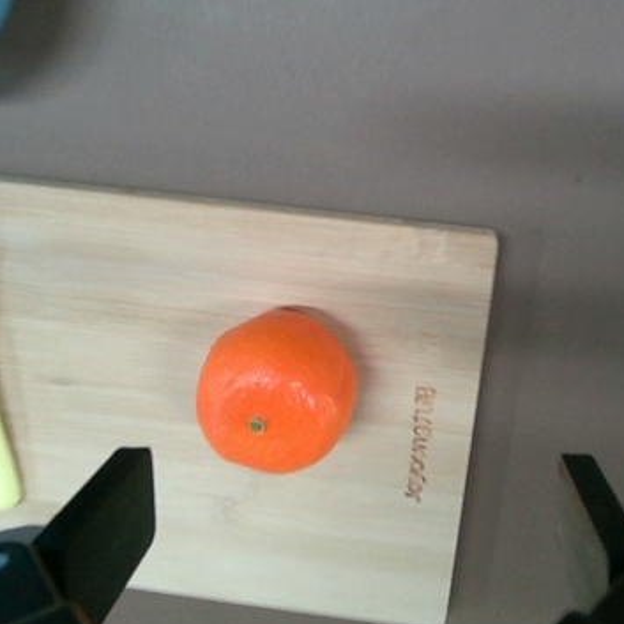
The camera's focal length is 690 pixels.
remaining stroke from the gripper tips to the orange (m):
0.138
